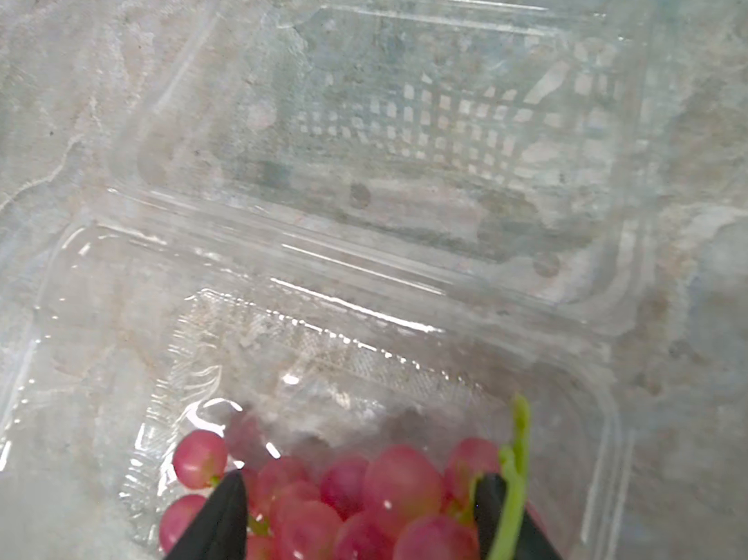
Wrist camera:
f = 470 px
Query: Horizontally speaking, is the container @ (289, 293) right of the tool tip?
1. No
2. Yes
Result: 1
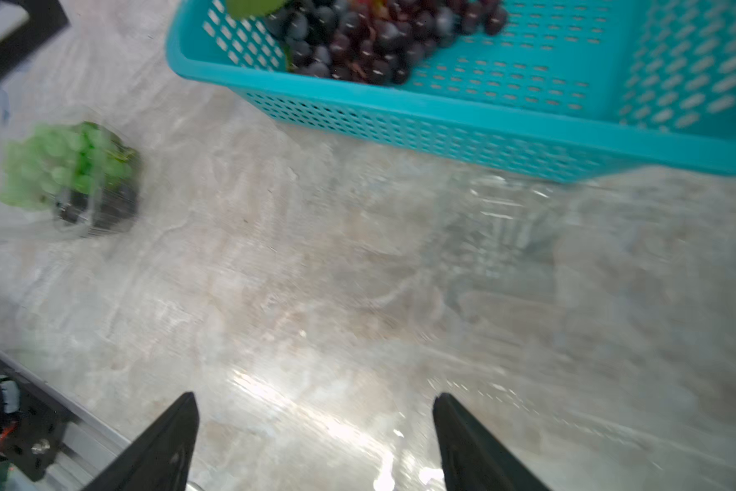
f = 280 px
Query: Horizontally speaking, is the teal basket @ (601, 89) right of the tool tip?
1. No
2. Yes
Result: 2
